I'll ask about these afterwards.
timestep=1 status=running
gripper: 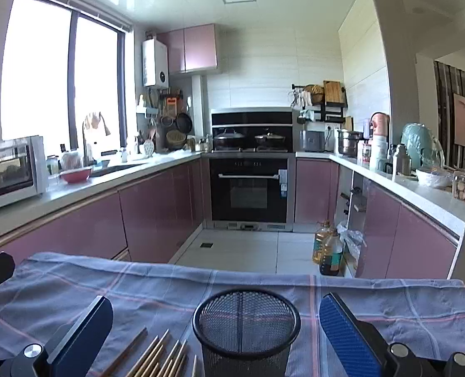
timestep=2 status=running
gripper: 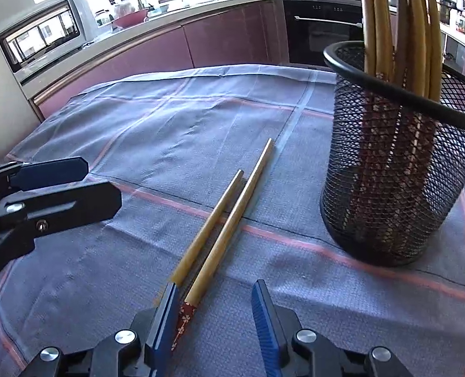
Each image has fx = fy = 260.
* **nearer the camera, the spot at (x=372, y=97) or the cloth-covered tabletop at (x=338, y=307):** the spot at (x=372, y=97)
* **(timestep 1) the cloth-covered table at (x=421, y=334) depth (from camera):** 0.8 ft
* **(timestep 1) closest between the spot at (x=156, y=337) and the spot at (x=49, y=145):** the spot at (x=156, y=337)
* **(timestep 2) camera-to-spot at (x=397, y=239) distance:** 0.4 ft
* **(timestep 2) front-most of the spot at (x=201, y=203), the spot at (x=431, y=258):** the spot at (x=431, y=258)
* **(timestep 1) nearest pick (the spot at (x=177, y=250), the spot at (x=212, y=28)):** the spot at (x=177, y=250)
